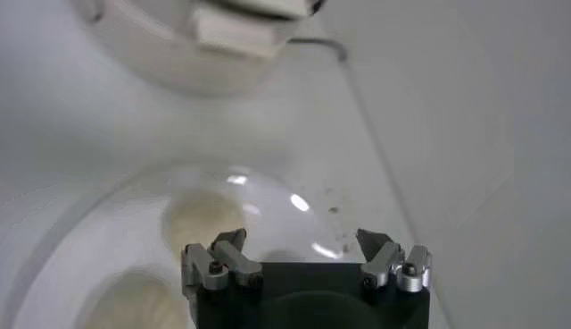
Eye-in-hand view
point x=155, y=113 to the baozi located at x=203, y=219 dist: 0.131 m.
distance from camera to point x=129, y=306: 0.254 m.
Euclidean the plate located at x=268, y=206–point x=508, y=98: 0.339 m.
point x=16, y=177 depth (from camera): 0.257 m.
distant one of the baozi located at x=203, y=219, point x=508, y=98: Point x=508, y=98.
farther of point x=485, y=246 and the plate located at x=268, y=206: Point x=485, y=246.
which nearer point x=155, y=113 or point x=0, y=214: Point x=0, y=214.
